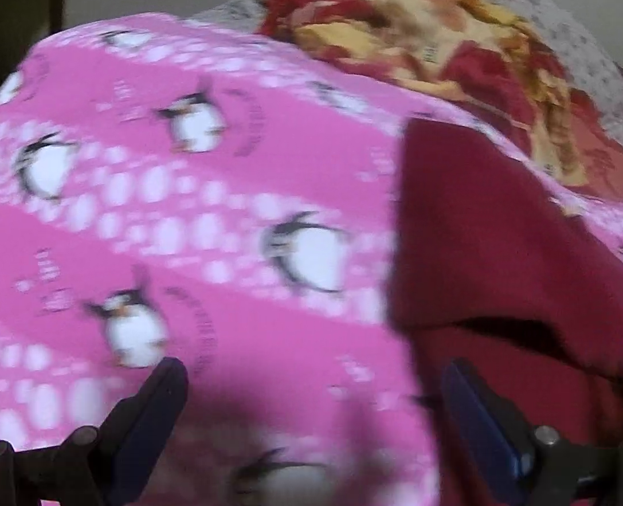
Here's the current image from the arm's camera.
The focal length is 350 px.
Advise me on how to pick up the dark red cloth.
Pinch a raised fold or loose edge of the cloth and lift slowly, so the fabric beneath isn't dragged along.
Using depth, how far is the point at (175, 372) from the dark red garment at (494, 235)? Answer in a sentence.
The dark red garment at (494, 235) lies at a distance from the point at (175, 372) of about 186mm.
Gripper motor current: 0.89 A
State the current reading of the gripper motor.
The gripper motor current is 0.89 A.
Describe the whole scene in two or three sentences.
A pink fabric printed with penguins and pale spots fills much of the view, with a folded dark red cloth lying on it at the right. Behind them is a crumpled red and yellow cloth, with some grey patterned fabric at the back. Two dark gripper fingers show at the bottom.
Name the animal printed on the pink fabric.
The pink fabric is printed with penguins.
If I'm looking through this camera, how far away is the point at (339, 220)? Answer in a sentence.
Measured from the camera, the point at (339, 220) is 215mm away.
